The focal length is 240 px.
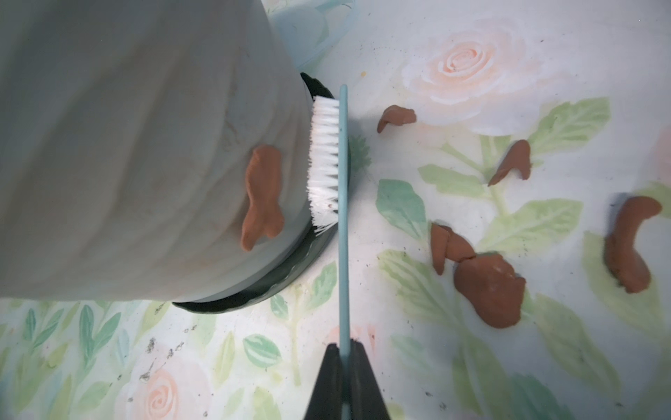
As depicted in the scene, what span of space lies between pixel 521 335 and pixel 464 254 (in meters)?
0.048

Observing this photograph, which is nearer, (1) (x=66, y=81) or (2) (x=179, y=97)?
(1) (x=66, y=81)

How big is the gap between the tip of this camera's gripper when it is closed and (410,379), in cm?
7.2

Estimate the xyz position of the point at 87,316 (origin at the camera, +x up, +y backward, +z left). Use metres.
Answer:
(-0.104, -0.266, 0.283)

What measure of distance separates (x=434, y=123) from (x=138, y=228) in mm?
196

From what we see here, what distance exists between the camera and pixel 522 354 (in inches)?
4.94

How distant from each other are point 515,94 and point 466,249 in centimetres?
11.5

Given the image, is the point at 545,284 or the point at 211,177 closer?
the point at 211,177

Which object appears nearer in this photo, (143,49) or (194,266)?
(143,49)

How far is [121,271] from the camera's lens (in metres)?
0.098

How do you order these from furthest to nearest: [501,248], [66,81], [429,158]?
[429,158], [501,248], [66,81]

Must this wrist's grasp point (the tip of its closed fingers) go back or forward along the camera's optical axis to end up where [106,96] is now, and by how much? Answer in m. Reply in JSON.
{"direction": "back", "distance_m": 0.025}

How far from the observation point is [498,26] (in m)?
0.195

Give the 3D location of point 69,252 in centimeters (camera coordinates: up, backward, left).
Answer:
(-1.1, -8.0, 9.1)

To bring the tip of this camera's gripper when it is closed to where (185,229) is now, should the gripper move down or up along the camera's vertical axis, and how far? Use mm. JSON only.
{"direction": "up", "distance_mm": 46}

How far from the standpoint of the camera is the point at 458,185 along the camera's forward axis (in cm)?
16.5

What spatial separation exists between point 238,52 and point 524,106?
18.6cm

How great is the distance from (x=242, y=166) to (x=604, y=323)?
0.194 metres

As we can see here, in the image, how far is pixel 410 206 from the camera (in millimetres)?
172

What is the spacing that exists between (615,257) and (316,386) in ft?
0.527

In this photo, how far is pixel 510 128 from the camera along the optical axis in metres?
0.165

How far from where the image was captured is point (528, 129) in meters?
0.161

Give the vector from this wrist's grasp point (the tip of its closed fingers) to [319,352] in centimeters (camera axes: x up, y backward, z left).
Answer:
(-3.6, -6.7, 1.3)

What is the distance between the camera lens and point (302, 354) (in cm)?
16.6

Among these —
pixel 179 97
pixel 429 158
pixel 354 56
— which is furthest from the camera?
pixel 354 56

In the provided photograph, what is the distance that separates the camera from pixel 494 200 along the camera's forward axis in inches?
6.07

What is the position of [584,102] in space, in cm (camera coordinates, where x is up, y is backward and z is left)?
(7.0, -15.4, -16.1)
